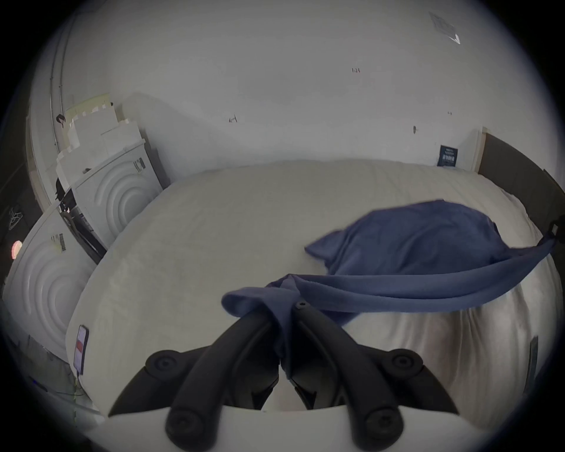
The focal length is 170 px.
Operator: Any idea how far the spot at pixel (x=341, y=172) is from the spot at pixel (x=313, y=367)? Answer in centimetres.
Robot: 66.2 cm
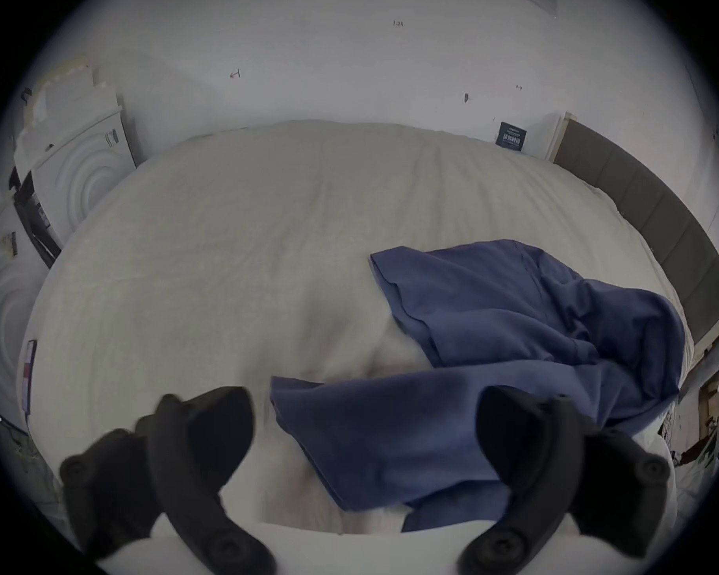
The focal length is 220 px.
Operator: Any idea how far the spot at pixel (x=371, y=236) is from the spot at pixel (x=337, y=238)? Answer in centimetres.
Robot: 3.8 cm
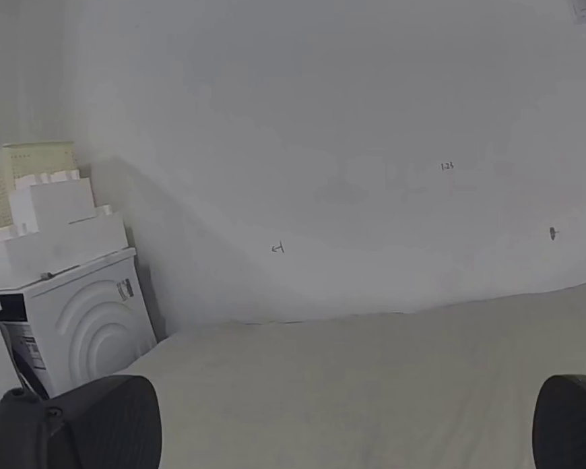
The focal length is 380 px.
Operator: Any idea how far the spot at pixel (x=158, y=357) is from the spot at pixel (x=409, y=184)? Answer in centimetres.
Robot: 102.0 cm
